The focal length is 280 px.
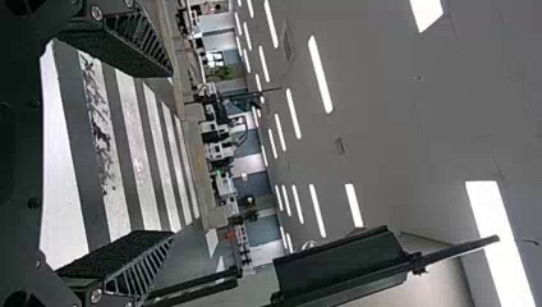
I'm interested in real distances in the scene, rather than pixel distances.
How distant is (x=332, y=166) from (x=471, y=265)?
2843 millimetres

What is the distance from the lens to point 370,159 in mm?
3499

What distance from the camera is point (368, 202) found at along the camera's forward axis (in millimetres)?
3785

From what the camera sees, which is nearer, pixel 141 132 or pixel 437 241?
pixel 437 241

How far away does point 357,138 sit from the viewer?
3.736 metres

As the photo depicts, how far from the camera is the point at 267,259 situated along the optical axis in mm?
13290

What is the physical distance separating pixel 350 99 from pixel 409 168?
131.6 cm

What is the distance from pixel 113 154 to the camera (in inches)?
99.82

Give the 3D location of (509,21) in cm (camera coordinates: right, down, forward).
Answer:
(126.9, -71.2, 149.6)

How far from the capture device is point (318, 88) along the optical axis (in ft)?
15.605

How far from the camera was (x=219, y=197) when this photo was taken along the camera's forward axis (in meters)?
9.421

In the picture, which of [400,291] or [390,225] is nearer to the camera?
[400,291]

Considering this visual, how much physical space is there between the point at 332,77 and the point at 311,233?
4.960 meters

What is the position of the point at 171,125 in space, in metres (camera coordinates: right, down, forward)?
(-2.012, -0.512, 5.395)

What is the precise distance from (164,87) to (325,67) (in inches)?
125.35

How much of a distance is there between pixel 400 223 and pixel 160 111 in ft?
13.136

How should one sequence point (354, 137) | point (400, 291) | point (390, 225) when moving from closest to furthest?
point (400, 291), point (390, 225), point (354, 137)

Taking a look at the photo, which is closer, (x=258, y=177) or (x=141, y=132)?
(x=141, y=132)

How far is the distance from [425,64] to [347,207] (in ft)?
9.645

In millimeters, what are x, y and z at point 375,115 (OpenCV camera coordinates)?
(1126, -412, 3129)

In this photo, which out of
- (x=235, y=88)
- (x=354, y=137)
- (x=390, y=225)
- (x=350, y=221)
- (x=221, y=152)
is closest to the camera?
(x=390, y=225)

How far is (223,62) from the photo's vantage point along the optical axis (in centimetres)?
1329.0

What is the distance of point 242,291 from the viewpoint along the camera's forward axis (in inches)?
99.27
